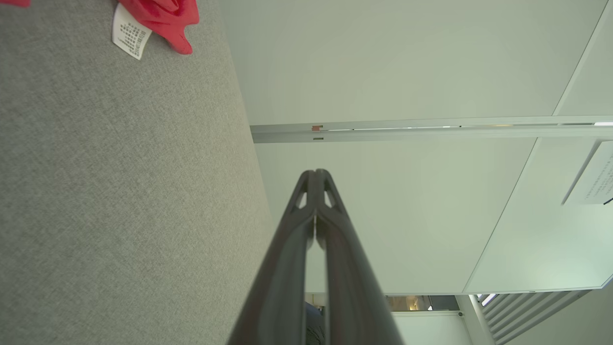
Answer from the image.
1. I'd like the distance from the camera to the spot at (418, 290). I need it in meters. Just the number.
1.298
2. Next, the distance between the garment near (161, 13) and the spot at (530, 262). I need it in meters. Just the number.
1.576
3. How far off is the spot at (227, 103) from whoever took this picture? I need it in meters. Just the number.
0.332
